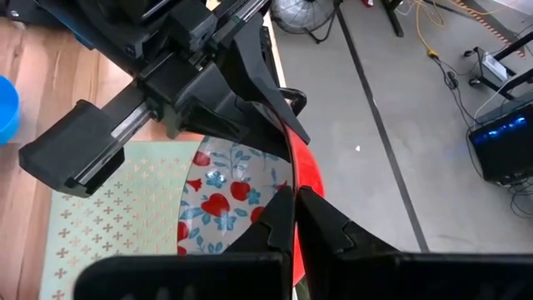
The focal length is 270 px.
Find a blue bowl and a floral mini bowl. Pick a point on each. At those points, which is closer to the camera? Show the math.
Blue bowl: at (10, 103), depth ≈ 34.6 cm
Floral mini bowl: at (237, 175), depth ≈ 17.8 cm
Depths: 17.8 < 34.6
Answer: floral mini bowl
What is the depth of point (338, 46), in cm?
214.7
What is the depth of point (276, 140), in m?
0.164
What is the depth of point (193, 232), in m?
0.173
